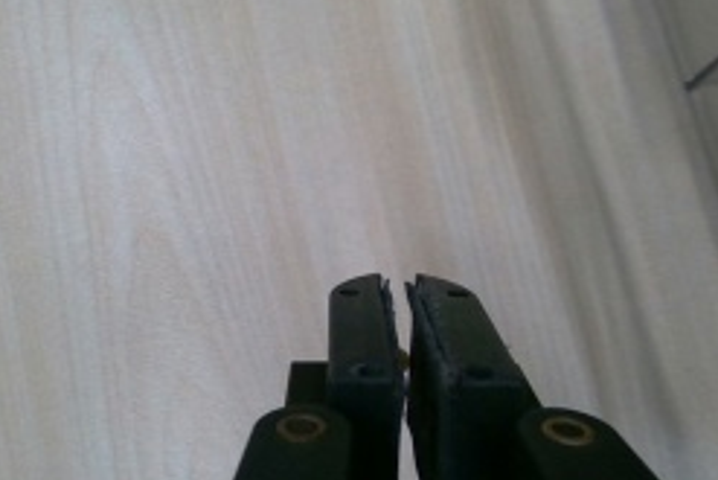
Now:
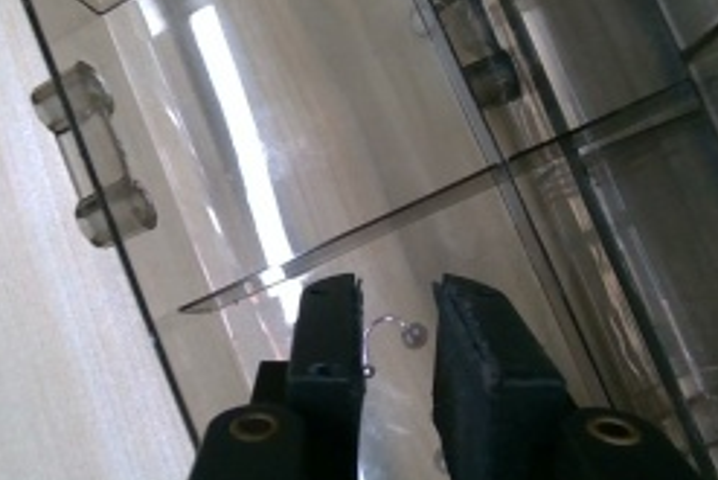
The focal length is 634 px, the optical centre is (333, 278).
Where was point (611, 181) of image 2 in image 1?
out of view
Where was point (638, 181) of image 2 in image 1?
out of view
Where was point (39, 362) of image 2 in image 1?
[384, 164]
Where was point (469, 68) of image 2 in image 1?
out of view
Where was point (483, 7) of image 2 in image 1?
out of view
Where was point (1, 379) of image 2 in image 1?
[337, 179]
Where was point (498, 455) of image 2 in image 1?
on the gripper
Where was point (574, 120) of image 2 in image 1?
out of view
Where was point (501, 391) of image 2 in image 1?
on the gripper
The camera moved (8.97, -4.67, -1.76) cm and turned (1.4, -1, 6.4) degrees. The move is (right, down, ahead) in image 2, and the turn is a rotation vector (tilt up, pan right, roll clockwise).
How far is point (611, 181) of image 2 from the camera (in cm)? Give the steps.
Same point in image 1: out of view, so can't triangulate
Depth by eye ≈ 15.5 cm
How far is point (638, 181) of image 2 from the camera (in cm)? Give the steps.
Same point in image 1: out of view, so can't triangulate
Depth by eye ≈ 15.4 cm
